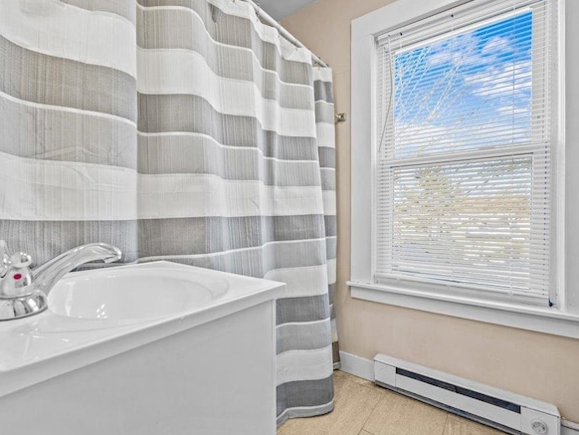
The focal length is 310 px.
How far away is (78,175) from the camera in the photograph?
828mm

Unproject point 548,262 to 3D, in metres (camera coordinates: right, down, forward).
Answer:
(1.05, 0.18, 1.26)

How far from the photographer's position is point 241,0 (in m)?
1.31

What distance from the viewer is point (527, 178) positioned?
1306 mm

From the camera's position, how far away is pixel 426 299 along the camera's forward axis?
59.5 inches

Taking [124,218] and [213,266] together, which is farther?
[213,266]

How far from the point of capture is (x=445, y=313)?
1463 millimetres

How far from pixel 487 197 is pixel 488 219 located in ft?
0.32

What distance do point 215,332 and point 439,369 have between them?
138cm

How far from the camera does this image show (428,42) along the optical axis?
1.55 metres

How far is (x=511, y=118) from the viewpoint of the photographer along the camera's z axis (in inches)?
52.6

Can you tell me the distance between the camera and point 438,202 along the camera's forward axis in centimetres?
151

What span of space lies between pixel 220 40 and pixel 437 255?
135cm

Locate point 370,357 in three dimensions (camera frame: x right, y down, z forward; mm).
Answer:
(439, 757, 1696)

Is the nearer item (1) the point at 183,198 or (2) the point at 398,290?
(1) the point at 183,198

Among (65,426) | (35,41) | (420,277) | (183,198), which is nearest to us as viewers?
(65,426)

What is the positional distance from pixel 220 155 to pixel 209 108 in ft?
0.56

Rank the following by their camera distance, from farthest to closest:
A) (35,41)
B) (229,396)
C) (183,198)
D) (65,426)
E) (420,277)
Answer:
(420,277) → (183,198) → (35,41) → (229,396) → (65,426)

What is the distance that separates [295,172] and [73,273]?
987mm

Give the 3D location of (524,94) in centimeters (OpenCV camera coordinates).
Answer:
(99, -52, 131)

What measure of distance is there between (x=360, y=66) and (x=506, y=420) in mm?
1777

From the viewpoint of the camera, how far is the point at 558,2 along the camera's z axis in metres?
1.23

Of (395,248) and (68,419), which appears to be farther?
(395,248)
